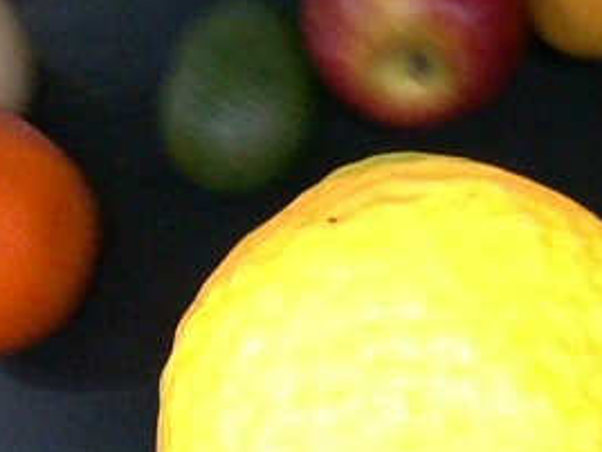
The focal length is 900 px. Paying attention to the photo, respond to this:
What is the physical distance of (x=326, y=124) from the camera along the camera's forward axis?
331 millimetres

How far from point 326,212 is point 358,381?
0.052ft

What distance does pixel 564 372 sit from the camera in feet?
0.214

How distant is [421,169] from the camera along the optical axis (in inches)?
3.07

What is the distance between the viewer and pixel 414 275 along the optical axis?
0.225ft

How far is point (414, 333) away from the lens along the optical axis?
6.6 centimetres

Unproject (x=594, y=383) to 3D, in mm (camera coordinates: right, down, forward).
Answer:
(22, 12, 65)

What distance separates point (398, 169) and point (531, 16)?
0.250 metres

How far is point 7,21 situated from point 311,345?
0.350 meters

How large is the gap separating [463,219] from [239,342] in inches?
0.81

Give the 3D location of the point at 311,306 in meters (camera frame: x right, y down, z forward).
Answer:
(0.001, 0.006, 0.069)

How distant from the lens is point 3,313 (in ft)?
1.013

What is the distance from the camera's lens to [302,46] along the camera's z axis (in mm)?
328

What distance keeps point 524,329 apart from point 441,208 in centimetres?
1.3

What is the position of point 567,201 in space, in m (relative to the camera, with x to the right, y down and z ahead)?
(0.024, -0.002, 0.078)

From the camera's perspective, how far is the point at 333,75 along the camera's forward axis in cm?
31.1

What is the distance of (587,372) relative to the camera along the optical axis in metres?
0.066
